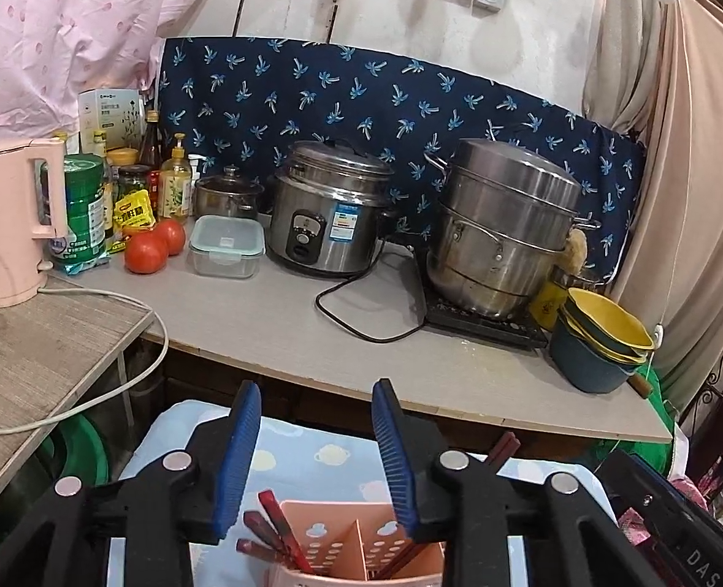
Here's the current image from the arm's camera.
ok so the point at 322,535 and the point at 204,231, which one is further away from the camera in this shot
the point at 204,231

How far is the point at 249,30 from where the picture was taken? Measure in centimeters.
88 cm

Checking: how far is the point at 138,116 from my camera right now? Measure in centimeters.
84 cm

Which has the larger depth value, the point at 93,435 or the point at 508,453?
the point at 93,435

